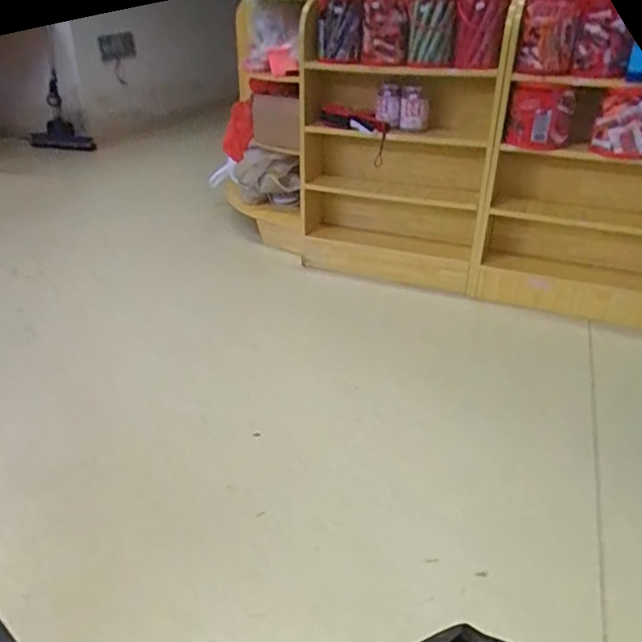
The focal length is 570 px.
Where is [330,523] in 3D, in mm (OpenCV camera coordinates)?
(17, 370, 1040)

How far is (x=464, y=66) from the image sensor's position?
5.249ft

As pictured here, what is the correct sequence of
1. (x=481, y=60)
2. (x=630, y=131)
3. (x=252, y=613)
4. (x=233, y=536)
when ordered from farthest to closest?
(x=481, y=60) > (x=630, y=131) > (x=233, y=536) > (x=252, y=613)

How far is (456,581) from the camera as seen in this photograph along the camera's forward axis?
921 mm

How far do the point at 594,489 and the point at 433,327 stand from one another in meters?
0.695

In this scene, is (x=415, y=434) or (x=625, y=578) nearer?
(x=625, y=578)

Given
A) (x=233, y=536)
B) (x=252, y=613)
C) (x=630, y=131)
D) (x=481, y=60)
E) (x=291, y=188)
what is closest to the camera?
(x=252, y=613)

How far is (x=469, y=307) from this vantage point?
1.713 m

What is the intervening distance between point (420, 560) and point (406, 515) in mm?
113

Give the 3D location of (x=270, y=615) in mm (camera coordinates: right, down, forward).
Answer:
(-77, 449, 866)

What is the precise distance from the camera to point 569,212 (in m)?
1.621

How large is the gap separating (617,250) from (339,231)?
888 mm

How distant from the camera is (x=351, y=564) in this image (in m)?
0.950

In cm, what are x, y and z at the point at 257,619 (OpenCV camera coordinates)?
(-9.6, 45.3, 86.3)

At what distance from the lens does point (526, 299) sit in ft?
5.685

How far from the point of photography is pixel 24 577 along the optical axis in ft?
3.309

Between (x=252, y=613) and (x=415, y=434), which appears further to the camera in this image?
(x=415, y=434)

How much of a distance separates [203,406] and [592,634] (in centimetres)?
108.8

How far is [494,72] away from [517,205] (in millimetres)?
374

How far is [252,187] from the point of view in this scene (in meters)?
2.462

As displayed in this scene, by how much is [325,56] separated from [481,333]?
937mm

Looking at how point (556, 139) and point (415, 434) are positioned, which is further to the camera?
point (556, 139)

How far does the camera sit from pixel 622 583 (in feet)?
3.031
